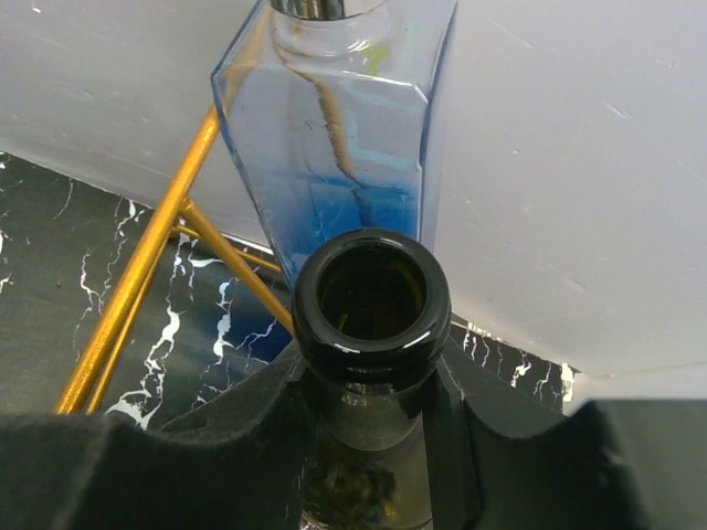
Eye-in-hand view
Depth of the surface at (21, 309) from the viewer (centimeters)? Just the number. 28.0
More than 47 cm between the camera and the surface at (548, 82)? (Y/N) N.
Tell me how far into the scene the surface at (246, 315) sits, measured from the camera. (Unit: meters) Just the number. 0.343
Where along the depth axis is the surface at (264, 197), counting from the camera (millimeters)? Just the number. 154
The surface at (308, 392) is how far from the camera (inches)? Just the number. 4.7
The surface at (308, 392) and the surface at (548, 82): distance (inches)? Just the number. 7.0
